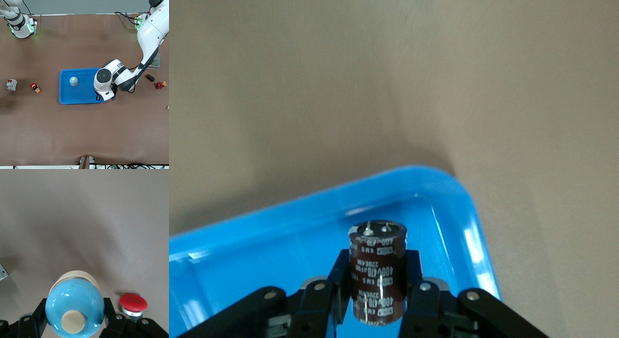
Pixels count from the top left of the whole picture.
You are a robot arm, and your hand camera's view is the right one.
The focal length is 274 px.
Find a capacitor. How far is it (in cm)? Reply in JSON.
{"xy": [376, 271], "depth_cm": 13.3}
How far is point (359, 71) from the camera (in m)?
0.183
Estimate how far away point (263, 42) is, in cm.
18.5
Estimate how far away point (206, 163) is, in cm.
20.2
